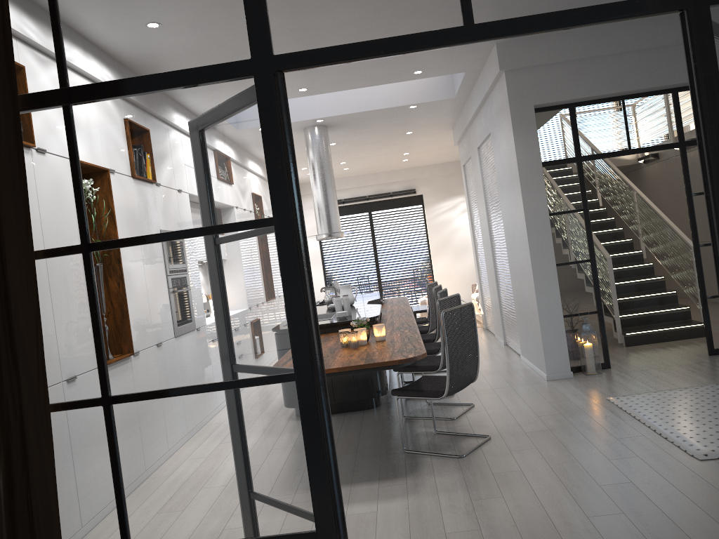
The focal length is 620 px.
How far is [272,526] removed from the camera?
204 centimetres

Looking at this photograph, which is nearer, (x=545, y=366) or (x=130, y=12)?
(x=130, y=12)

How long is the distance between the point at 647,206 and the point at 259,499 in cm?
767

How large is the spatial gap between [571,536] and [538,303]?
3349mm

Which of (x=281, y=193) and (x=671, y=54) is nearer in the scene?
(x=281, y=193)

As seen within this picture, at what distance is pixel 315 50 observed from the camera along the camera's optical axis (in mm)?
2024

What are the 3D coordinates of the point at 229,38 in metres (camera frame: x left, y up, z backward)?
(0.43, 0.71, -2.05)

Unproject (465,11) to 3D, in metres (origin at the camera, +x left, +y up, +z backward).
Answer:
(-0.34, 0.78, -2.00)

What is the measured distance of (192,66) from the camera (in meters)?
2.06

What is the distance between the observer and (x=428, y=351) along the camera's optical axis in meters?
6.09

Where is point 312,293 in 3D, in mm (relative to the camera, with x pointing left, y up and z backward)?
(154, -132, -2025)

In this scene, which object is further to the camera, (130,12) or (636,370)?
(636,370)

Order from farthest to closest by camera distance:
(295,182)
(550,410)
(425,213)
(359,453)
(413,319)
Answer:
(425,213)
(413,319)
(550,410)
(359,453)
(295,182)

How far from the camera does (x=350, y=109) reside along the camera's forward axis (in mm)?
8206

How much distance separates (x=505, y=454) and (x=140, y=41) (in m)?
3.43

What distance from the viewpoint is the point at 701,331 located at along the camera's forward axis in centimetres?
715

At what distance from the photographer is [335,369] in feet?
12.8

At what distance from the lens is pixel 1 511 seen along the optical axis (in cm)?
169

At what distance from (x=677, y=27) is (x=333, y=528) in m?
5.92

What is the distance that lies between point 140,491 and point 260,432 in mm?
451

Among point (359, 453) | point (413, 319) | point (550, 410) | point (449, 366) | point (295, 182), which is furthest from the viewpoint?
point (413, 319)

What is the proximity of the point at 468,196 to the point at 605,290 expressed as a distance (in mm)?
3202

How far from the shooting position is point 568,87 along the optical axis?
6.10m
